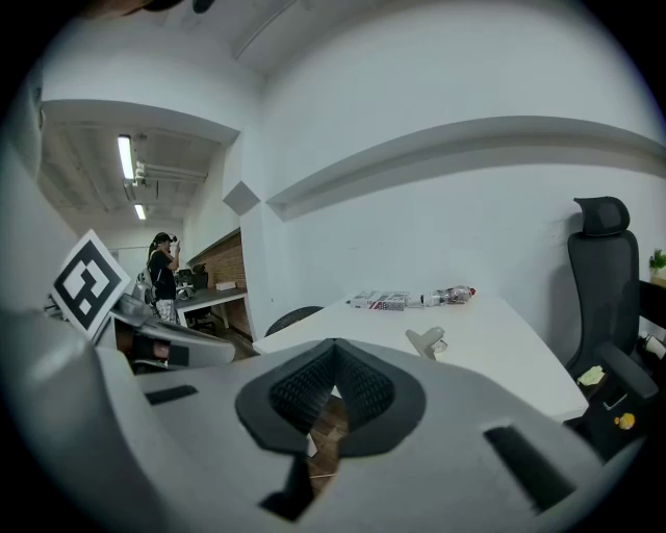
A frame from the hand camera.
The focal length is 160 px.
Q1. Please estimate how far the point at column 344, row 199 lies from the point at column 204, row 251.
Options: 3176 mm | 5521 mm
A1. 3176 mm

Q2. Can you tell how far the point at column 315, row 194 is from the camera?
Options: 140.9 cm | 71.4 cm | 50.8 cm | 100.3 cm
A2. 100.3 cm

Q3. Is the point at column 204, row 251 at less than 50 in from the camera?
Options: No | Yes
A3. No

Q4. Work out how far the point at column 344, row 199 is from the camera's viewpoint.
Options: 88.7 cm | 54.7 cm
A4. 88.7 cm

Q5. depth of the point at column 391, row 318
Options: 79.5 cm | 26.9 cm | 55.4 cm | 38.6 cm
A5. 55.4 cm

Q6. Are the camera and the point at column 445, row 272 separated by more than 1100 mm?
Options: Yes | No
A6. No

